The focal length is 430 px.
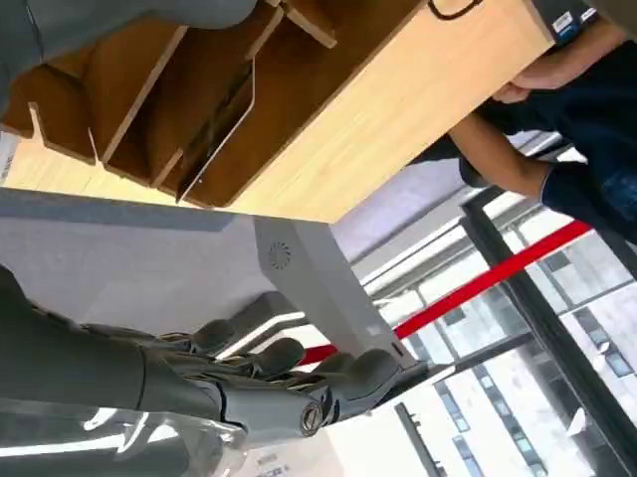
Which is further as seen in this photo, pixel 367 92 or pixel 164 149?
pixel 367 92

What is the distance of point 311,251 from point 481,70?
90.1 cm

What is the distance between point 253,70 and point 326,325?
1108mm

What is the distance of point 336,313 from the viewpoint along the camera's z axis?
1203 millimetres

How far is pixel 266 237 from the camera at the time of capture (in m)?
1.423

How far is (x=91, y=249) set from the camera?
1851 mm

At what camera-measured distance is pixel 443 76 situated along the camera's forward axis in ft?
1.467

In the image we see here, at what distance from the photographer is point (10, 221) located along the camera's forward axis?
1.501 m

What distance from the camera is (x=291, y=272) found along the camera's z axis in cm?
133.1

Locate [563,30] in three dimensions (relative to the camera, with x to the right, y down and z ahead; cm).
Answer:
(24.8, -21.2, 46.0)

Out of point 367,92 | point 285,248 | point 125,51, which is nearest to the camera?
point 125,51

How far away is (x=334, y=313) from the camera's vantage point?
1207mm

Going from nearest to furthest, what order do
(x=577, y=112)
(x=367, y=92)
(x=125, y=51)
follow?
(x=125, y=51), (x=367, y=92), (x=577, y=112)

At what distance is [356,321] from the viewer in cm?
120.4

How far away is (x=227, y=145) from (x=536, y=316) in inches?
109.99

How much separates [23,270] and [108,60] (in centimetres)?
200.2

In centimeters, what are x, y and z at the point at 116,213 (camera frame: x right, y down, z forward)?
(-84.1, -10.6, 172.4)

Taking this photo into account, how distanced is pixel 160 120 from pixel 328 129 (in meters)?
0.260

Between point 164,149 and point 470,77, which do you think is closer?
point 164,149

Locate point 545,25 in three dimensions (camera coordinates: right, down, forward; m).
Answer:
(0.223, -0.211, 0.447)

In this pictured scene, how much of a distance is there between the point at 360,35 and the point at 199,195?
0.106 meters

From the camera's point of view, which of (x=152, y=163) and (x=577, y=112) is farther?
(x=577, y=112)

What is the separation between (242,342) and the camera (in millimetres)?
3189
